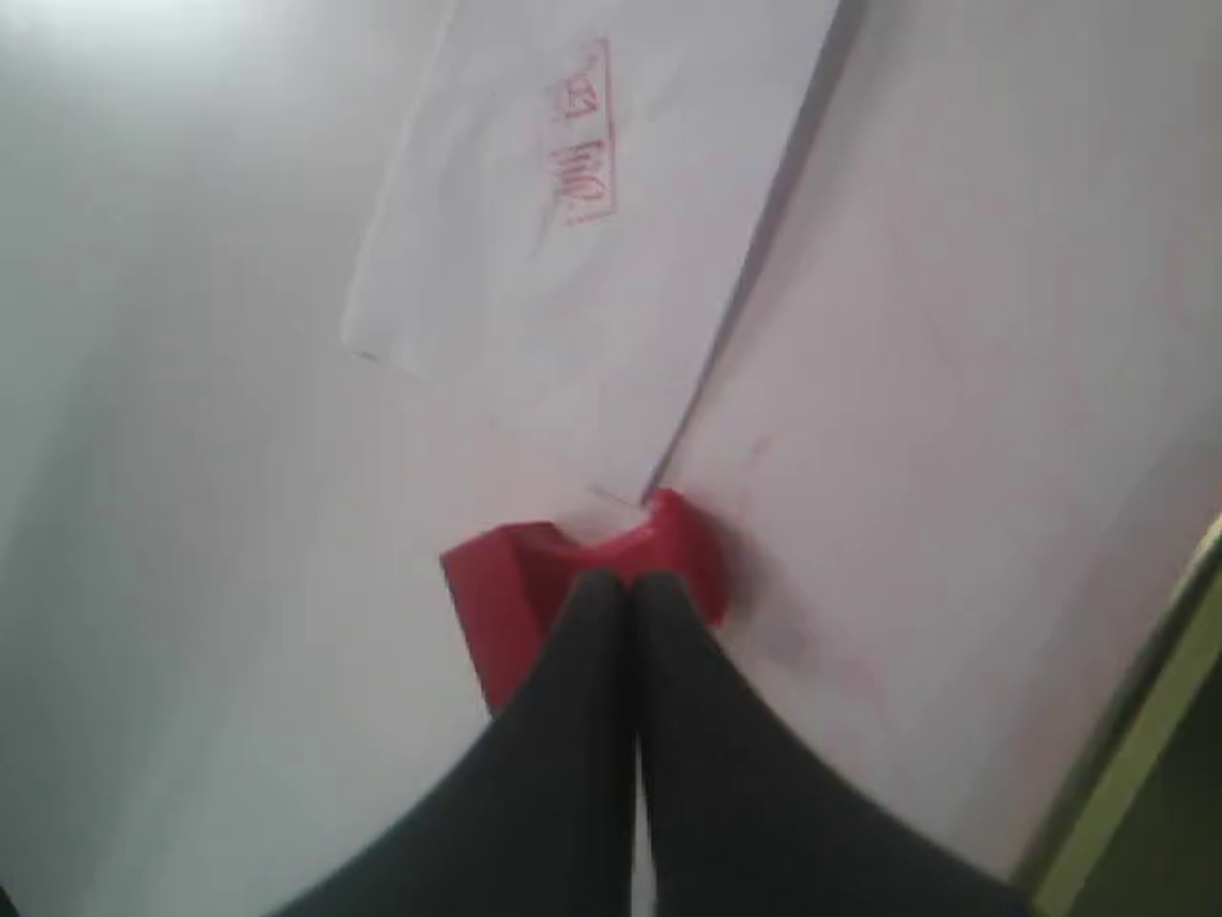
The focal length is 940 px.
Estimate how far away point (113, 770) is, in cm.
28.5
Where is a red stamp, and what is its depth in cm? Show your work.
Location: (512, 591)
Endpoints: (462, 632), (719, 533)
Span in the image = √((719 − 462)² + (632 − 533)²) = 275 px
Real span ≈ 5.5 cm
Depth = focal length × real span / span in the image = 940 × 5.5 / 275 = 18.8 cm
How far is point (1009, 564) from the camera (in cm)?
16.7
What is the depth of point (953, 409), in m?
0.174
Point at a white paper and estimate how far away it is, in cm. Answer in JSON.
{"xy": [575, 230], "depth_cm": 21.6}
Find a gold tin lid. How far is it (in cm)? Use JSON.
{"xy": [1148, 763], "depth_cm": 15.1}
